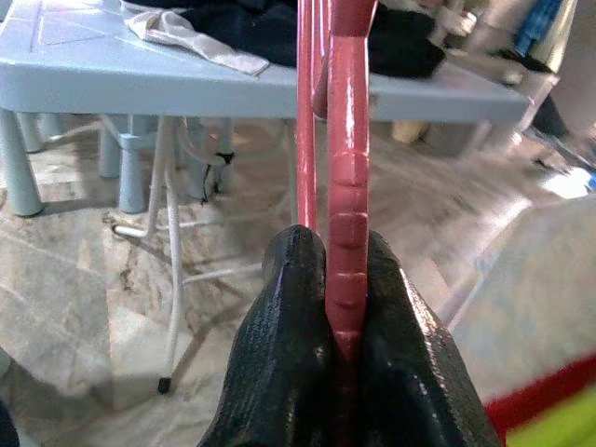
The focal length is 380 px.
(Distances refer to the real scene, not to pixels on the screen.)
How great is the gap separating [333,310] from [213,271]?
1085 mm

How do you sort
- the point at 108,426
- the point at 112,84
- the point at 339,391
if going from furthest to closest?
the point at 108,426, the point at 112,84, the point at 339,391

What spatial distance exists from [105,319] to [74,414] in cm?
21.3

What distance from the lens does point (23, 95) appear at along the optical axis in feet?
0.955

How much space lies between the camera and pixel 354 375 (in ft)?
0.204

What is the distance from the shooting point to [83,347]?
87.4 cm

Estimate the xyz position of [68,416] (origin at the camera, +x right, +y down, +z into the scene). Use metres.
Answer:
(-0.482, 0.414, 0.789)

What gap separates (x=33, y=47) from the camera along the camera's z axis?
12.50 inches

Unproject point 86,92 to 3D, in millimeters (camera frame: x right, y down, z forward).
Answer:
(-175, -104, 309)

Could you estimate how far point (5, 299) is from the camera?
93.1 cm

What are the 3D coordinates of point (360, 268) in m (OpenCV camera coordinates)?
(0.010, 0.008, 0.062)

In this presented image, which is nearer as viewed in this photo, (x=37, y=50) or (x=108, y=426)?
(x=37, y=50)

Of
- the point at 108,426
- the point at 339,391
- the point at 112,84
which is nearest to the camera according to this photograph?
the point at 339,391

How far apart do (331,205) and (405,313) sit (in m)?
0.021

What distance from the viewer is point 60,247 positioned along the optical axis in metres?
1.082

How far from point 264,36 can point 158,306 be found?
0.781 metres

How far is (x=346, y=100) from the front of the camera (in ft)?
0.212

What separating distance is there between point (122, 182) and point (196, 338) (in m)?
0.571

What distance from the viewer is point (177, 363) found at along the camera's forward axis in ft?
2.904

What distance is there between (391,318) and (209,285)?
3.448 ft

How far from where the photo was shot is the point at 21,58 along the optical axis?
0.295 metres

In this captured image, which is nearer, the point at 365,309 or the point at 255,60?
the point at 365,309

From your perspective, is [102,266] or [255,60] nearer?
[255,60]
